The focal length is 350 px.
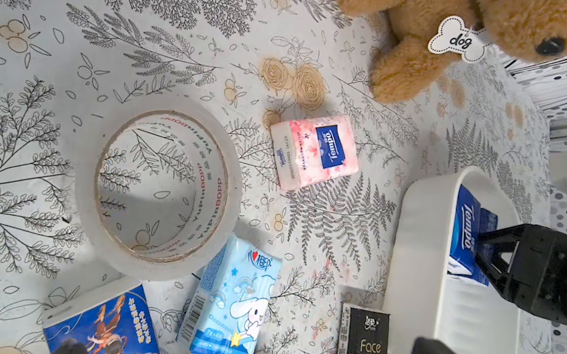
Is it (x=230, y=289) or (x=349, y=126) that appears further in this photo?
(x=349, y=126)

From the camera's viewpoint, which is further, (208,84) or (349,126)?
(349,126)

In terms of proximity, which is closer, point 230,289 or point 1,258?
point 1,258

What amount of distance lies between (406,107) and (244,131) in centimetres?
23.6

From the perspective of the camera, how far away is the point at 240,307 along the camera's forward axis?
23.5 centimetres

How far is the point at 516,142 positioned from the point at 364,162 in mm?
410

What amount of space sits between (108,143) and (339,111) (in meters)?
0.240

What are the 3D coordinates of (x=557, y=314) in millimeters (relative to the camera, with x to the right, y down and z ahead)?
(218, 103, 315)

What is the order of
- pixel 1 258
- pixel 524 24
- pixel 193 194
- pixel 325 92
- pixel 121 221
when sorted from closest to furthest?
pixel 1 258 → pixel 121 221 → pixel 193 194 → pixel 524 24 → pixel 325 92

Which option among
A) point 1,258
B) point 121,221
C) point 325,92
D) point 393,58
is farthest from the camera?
point 393,58

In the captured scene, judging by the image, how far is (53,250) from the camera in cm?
18.9

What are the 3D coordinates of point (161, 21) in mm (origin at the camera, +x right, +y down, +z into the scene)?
(-88, -105, 239)

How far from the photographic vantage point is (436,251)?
0.343 metres

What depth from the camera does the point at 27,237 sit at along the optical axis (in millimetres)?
181

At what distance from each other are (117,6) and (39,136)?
9.6 cm

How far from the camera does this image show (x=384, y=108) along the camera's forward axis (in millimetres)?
406

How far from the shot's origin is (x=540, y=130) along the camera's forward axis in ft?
2.406

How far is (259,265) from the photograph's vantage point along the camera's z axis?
246 millimetres

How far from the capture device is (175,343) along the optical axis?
0.235 m

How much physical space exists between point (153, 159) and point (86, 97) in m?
0.056

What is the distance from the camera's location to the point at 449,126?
19.60 inches

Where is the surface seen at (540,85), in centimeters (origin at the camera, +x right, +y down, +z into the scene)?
(45.9, -15.9, 68.7)

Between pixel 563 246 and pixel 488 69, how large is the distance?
371mm
